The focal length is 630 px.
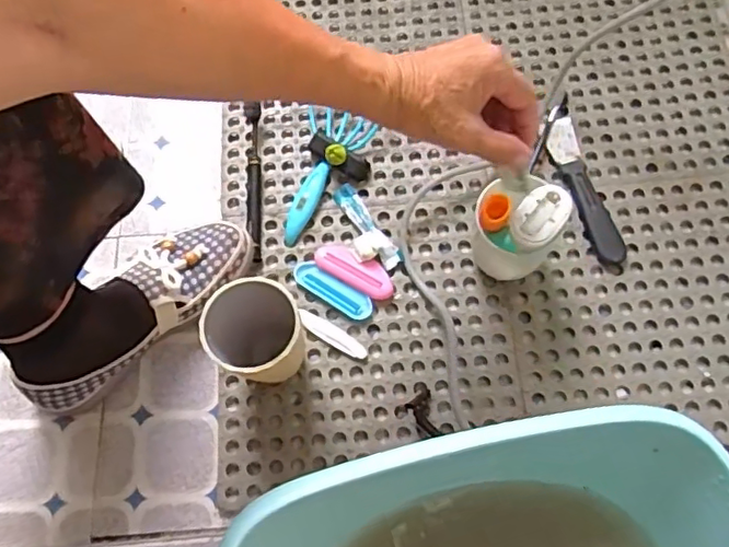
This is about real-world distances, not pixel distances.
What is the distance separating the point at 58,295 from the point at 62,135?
129 mm

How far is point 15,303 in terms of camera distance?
1.476 ft

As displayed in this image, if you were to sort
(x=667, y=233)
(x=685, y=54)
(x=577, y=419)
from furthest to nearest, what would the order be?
(x=685, y=54), (x=667, y=233), (x=577, y=419)

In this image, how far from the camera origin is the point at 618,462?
410mm

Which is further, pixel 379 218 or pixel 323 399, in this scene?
pixel 379 218

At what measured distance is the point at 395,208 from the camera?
662 mm

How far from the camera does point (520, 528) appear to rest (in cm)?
44.0

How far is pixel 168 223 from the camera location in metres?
0.673

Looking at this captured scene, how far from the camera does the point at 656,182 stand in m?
0.662

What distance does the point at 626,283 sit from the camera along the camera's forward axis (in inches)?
24.65

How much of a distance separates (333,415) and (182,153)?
337mm

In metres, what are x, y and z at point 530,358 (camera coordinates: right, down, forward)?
(0.159, 0.082, 0.602)

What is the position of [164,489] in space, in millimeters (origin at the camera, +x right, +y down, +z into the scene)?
(-184, 199, 578)

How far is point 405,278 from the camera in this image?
0.636 meters

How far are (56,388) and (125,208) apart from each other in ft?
0.588

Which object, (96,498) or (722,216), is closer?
(96,498)

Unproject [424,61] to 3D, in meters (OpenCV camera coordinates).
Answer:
(0.040, -0.140, 0.415)

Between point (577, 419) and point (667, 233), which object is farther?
point (667, 233)

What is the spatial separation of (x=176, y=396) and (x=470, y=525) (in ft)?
1.019

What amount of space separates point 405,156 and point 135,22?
17.21 inches

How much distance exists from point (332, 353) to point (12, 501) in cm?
32.5

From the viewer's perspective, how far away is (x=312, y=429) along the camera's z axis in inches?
23.06

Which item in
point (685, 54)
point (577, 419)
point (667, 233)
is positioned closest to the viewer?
point (577, 419)
